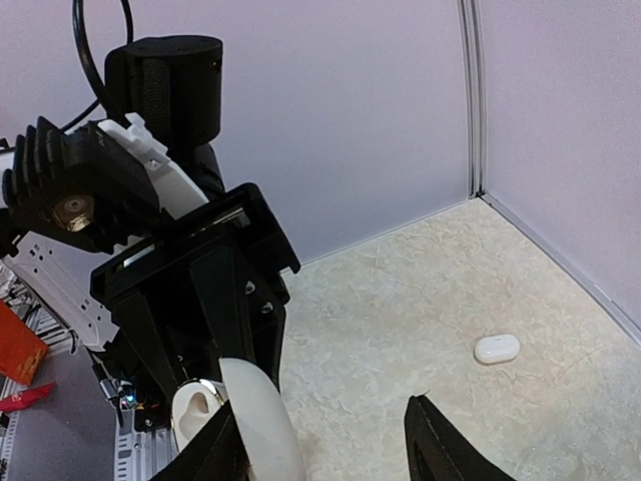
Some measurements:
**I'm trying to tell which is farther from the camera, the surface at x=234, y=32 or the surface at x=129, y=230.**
The surface at x=234, y=32.

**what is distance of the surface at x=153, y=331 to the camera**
12.4 cm.

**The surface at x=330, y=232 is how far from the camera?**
71.9 cm.

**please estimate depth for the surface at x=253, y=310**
15.3 cm.

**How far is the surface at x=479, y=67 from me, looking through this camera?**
56.7 cm.

